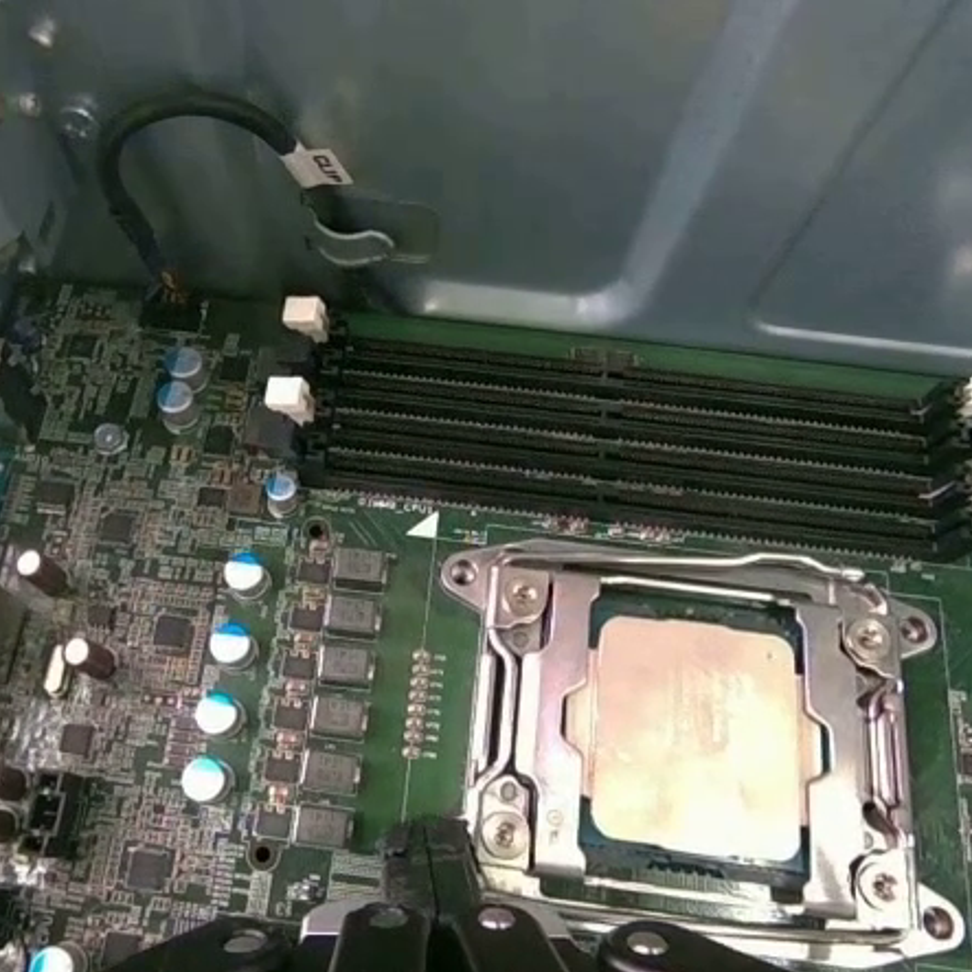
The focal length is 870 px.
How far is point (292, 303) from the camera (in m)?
0.188
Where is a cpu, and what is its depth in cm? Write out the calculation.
Location: (703, 736)
Edge pixels: (566, 714), (806, 758)
Size in the image = √((806 − 566)² + (758 − 714)²) = 244 px
Actual size ≈ 4.5 cm
Depth = focal length × actual size / size in the image = 870 × 4.5 / 244 = 16.0 cm
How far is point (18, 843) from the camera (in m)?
0.157
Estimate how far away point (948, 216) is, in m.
0.159
